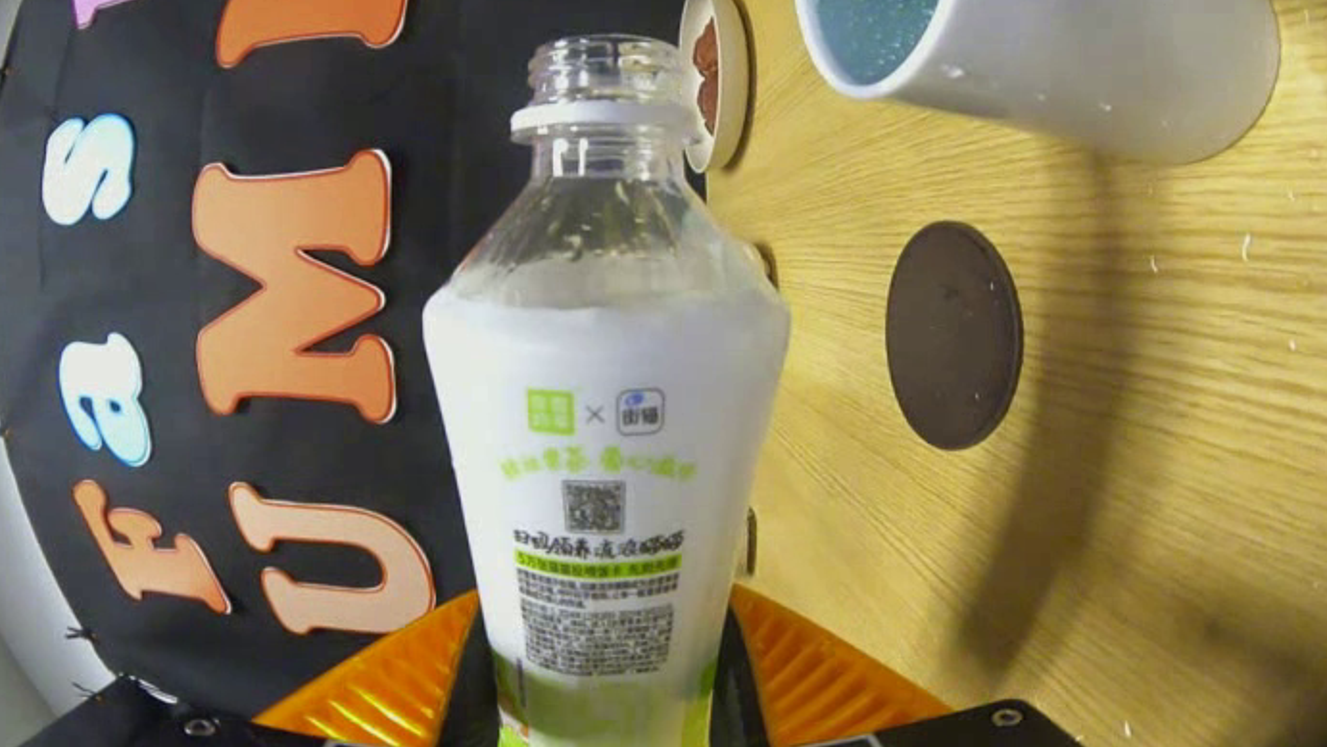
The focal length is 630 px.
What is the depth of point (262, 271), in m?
0.696
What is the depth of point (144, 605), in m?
0.798
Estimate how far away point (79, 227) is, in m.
0.704
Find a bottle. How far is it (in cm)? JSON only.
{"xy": [602, 327], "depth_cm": 8.0}
